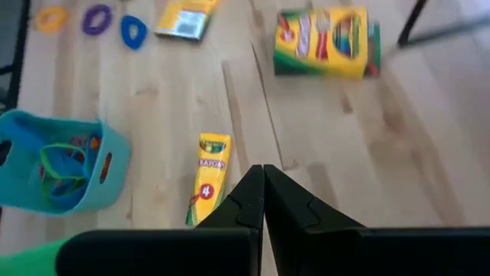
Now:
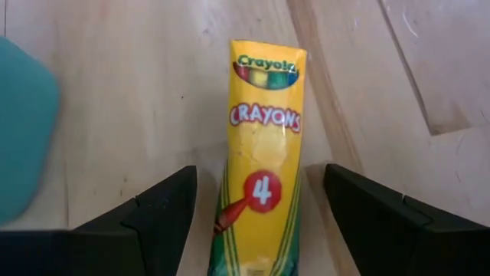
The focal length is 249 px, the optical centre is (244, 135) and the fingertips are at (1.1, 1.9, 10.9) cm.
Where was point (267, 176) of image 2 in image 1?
[208, 186]
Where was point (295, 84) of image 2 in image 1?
[223, 150]
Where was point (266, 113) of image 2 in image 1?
[210, 162]
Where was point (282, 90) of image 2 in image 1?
[217, 153]
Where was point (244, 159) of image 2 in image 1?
[200, 179]
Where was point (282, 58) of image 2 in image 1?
[219, 140]
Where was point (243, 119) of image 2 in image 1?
[200, 165]
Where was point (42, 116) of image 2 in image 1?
[125, 160]
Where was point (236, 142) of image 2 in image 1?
[198, 173]
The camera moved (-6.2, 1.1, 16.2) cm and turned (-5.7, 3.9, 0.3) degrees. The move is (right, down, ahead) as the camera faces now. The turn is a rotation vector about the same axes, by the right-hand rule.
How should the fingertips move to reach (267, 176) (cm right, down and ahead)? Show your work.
Same point in image 1: (208, 186)
Lens distortion: small
Without the rotation = (208, 186) rotated by (5.7, -3.9, -0.3) degrees = (191, 161)
Shift in x = 191 - 267 = -76 px
Pixels from centre = 191 - 244 = -53 px
Depth = (focal length * move right - pixels from centre * move ahead) / shift = (249 * (-6.2) - (-53) * 16.2) / (-76) = (-1543.8 - (-858.6)) / (-76) = -685.2 / (-76) = 9.0 cm
Right of the camera = (x - centre x) * depth / focal length = (267 - 244) * 9.0 / 249 = 0.8 cm
Down from the camera = (y - centre y) * depth / focal length = (176 - 135) * 9.0 / 249 = 1.5 cm
Offset = (right, down, depth) - fingertips = (0.8, 1.5, 9.0) - (1.1, 1.9, 10.9) = (-0.3, -0.4, -1.9) cm
Would closing now pinch that exact spot? maybe
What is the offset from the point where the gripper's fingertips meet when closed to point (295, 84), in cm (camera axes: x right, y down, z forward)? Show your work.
Same point in image 1: (223, 150)
Lens distortion: small
Without the rotation = (223, 150) rotated by (5.7, -3.9, -0.3) degrees = (206, 125)
Shift in x = 206 - 295 = -89 px
Pixels from centre = 206 - 244 = -38 px
Depth = (focal length * move right - pixels from centre * move ahead) / shift = (249 * (-6.2) - (-38) * 16.2) / (-89) = (-1543.8 - (-615.6)) / (-89) = -928.2 / (-89) = 10.4 cm
Right of the camera = (x - centre x) * depth / focal length = (295 - 244) * 10.4 / 249 = 2.1 cm
Down from the camera = (y - centre y) * depth / focal length = (84 - 135) * 10.4 / 249 = -2.1 cm
Offset = (right, down, depth) - fingertips = (2.1, -2.1, 10.4) - (1.1, 1.9, 10.9) = (1.0, -4.0, -0.5) cm
Would closing now pinch that exact spot? no
